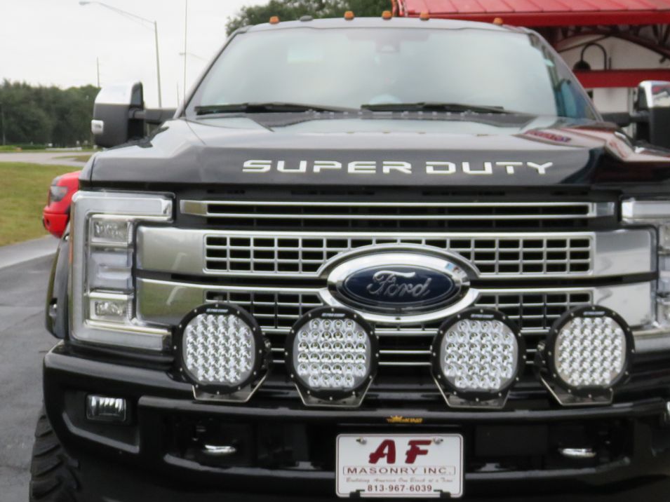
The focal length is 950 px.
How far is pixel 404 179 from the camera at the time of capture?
235 centimetres

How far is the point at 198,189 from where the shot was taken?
2430mm

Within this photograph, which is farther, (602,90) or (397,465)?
(602,90)

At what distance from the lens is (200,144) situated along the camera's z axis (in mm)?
2567

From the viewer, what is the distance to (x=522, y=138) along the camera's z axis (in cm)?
267

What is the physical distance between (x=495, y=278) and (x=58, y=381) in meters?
1.15

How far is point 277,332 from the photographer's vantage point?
2408mm

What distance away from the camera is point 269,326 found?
241 centimetres

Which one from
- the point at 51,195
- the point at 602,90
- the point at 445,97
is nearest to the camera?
the point at 445,97

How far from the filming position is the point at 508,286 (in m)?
2.38

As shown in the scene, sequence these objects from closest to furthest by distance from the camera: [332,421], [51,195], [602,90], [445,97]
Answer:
1. [332,421]
2. [445,97]
3. [51,195]
4. [602,90]

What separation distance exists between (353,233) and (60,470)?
3.74 feet

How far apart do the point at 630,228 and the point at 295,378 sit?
94cm

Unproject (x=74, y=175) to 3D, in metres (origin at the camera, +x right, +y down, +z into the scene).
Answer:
(-2.32, -0.67, 8.54)

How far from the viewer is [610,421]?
2300 mm

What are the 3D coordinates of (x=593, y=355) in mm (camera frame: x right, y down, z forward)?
(625, 254, 2278)

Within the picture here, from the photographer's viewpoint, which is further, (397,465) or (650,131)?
(650,131)

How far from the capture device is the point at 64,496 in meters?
2.76

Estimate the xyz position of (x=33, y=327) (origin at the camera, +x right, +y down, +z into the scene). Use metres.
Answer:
(-2.40, 0.60, 7.69)

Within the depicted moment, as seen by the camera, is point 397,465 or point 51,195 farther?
point 51,195

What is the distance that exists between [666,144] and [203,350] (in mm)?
2130

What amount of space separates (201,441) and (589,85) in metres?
8.47

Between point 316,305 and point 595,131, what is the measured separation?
47.5 inches
